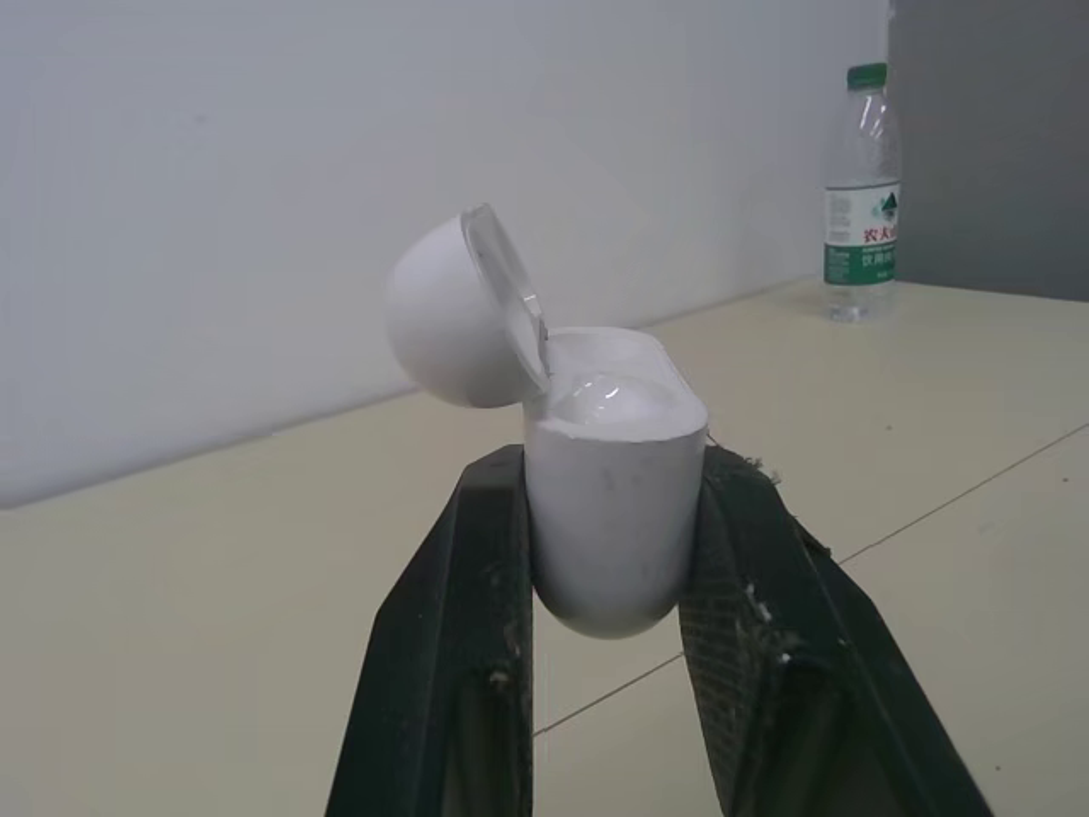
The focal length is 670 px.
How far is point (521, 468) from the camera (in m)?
0.08
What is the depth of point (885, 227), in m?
0.59
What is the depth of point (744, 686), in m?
0.06
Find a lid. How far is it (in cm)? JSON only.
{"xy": [463, 310], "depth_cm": 6.6}
